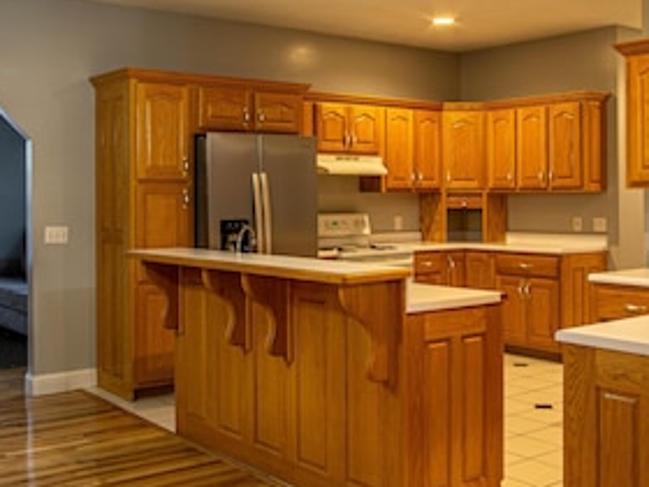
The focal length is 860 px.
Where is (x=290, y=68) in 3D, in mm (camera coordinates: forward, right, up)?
(7018, -279, 1451)

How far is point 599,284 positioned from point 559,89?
3.05 meters

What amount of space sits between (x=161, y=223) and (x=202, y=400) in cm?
148

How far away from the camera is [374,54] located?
24.9ft

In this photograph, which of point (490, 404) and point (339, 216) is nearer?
point (490, 404)

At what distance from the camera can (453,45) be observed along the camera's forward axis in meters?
7.85

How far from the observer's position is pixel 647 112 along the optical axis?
5422 mm

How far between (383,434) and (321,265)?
70 cm

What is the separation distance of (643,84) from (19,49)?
4.08m

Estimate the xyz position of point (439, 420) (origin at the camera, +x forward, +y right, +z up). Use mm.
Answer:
(3471, 453, -698)

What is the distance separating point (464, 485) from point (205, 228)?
2.78m

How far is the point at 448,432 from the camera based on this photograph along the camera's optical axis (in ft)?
11.5

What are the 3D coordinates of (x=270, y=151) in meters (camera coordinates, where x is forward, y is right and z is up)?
(5.98, -0.38, 0.65)

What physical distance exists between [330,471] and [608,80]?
4631 mm

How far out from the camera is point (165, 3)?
19.8 ft

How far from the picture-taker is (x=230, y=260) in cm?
385

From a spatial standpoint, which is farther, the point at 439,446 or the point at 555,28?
the point at 555,28

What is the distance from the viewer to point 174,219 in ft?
18.8

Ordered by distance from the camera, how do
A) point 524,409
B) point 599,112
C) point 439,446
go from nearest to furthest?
point 439,446
point 524,409
point 599,112

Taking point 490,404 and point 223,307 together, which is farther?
point 223,307

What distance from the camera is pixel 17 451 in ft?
15.1

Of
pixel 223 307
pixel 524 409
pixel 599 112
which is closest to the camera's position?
pixel 223 307

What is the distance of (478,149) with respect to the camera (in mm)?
7599
